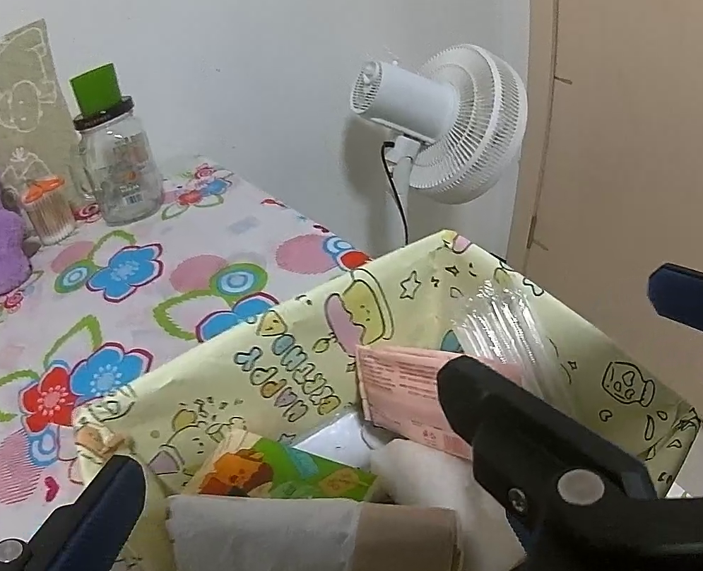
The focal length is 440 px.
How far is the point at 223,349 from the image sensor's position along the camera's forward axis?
0.164 meters

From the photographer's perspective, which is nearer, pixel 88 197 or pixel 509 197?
pixel 88 197

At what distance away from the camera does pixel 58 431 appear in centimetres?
24.2

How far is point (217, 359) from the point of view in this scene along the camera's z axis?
0.535 ft

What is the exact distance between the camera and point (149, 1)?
18.01 inches

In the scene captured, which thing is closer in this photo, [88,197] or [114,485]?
[114,485]

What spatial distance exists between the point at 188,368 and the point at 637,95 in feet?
3.466

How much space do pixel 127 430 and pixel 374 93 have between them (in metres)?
0.585

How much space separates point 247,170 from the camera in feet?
2.298

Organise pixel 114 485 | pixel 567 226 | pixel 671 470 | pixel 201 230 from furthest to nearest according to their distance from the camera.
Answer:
1. pixel 567 226
2. pixel 201 230
3. pixel 671 470
4. pixel 114 485

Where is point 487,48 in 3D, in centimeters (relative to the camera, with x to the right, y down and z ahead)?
(33.5, -58.5, 91.5)

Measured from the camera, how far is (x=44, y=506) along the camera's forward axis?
197mm

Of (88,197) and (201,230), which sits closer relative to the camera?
(201,230)

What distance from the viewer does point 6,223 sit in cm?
37.7

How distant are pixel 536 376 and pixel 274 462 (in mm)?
111

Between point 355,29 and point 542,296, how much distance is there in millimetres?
696

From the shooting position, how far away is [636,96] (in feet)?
2.527

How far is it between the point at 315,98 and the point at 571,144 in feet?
2.277

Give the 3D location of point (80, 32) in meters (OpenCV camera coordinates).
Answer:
(-0.342, -0.348, 0.419)

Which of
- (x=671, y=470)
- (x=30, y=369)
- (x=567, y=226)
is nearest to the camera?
(x=671, y=470)

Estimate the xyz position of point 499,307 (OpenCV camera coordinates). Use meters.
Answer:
(0.060, 0.008, 0.169)

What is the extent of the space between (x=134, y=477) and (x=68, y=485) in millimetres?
183

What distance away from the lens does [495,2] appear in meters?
0.854
